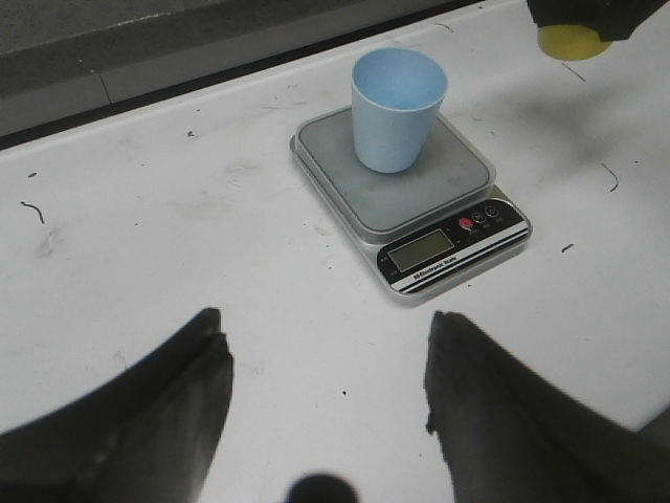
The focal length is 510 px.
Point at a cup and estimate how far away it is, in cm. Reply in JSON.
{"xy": [398, 110], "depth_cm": 37.4}
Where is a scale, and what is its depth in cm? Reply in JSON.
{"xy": [408, 189], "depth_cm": 44.0}
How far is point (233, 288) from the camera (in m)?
0.417
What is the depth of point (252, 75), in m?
0.577
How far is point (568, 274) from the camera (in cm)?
44.0
